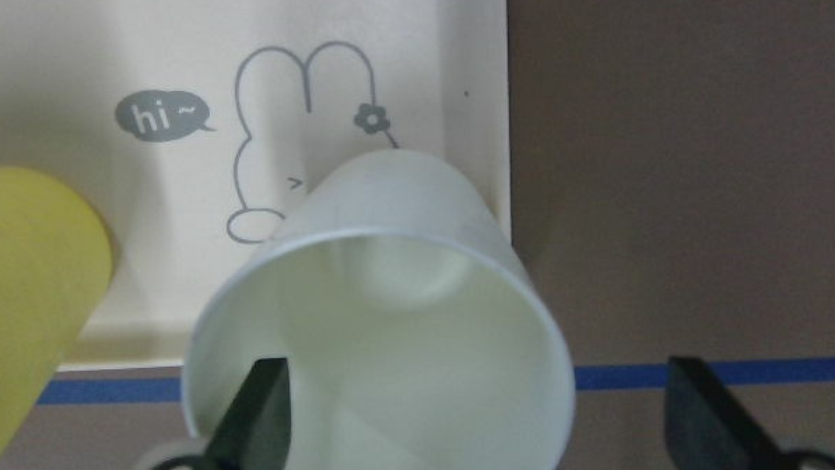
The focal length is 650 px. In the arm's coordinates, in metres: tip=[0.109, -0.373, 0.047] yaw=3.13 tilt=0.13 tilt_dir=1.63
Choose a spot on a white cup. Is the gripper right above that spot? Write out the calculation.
White cup: pixel (397, 302)
Where the gripper would land: (481, 353)
Offset right in the image: about -0.025 m
Offset up in the image: about -0.010 m (measured in the arm's xy plane; from this camera angle, the point appears above the landing spot)
Image right, in the arm's axes = (cos(yaw), sin(yaw)) = (cos(3.13), sin(3.13)) = (-1.000, 0.012)
Image up, in the arm's axes = (-sin(yaw), cos(yaw)) = (-0.012, -1.000)
Move = offset right * image right + offset up * image up = -0.025 * (-1.000, 0.012) + (-0.010) * (-0.012, -1.000) = (0.025, 0.010) m
New position = tip + move = (0.109, -0.373) + (0.025, 0.010) = (0.134, -0.363) m
Distance to move = sqrt(0.025^2 + 0.010^2) = 0.027 m
Lined up (within 0.02 m)? 0.027 >= 0.02, so no
